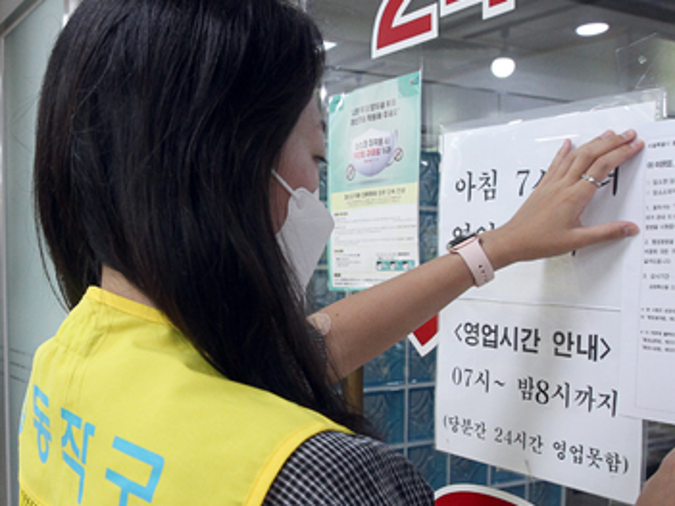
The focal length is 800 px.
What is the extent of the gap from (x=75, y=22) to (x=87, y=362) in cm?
32

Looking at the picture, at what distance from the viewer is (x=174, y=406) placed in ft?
1.85

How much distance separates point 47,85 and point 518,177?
55 centimetres

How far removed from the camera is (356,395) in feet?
4.10

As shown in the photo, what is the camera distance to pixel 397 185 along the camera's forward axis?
1.17 metres

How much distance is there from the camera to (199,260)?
641 millimetres

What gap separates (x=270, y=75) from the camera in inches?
27.6

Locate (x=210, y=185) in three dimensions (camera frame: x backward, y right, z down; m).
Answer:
(-0.66, -0.11, -0.06)

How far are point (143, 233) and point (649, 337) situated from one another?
54cm

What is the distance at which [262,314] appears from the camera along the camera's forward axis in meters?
0.68

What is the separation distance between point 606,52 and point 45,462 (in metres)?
0.73

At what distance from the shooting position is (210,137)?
66 cm

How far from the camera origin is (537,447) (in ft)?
3.26

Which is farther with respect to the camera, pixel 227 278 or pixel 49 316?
pixel 49 316

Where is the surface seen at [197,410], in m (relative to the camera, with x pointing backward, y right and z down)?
(-0.56, -0.10, 0.11)

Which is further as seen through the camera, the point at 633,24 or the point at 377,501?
the point at 633,24

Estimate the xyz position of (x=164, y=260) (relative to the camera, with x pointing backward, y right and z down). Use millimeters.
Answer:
(-640, -140, 6)

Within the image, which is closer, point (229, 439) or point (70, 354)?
point (229, 439)

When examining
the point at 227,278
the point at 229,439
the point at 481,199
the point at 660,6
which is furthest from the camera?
the point at 481,199

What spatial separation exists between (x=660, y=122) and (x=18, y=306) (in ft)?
7.74

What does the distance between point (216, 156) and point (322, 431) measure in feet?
0.81

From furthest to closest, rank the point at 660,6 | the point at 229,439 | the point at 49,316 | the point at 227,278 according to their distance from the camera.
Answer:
1. the point at 49,316
2. the point at 660,6
3. the point at 227,278
4. the point at 229,439

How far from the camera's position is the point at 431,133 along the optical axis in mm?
1119
